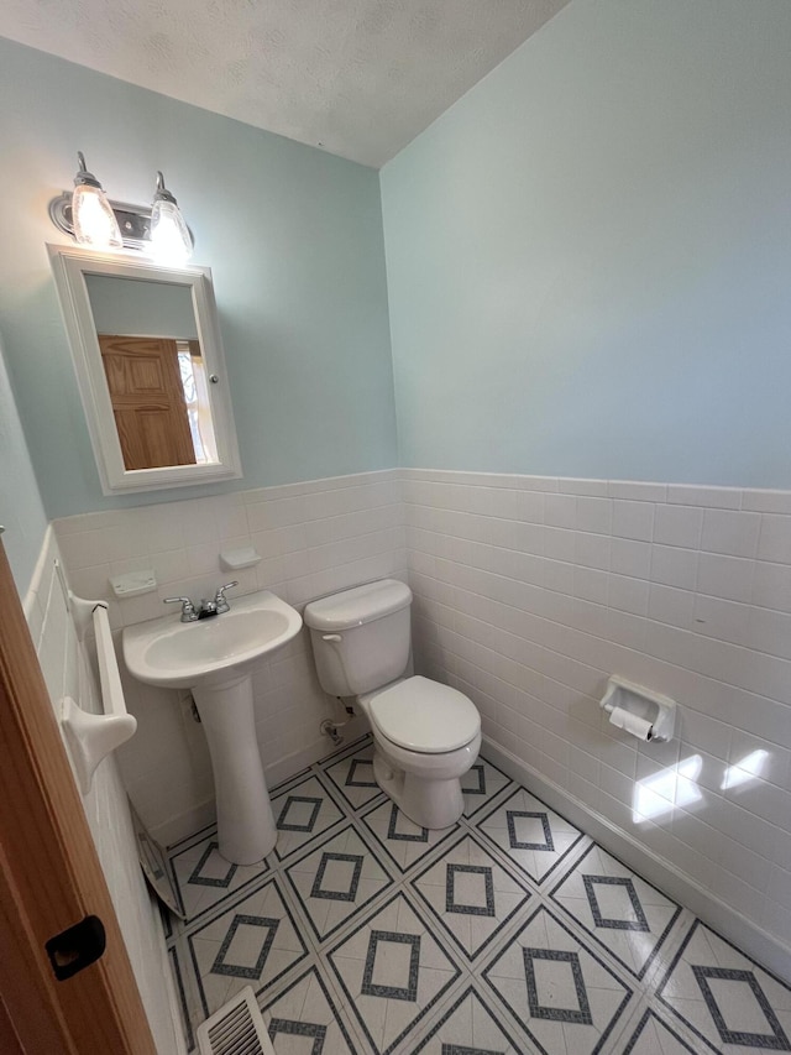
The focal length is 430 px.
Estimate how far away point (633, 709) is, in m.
1.169
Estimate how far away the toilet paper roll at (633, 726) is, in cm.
113.9
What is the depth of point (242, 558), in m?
1.490
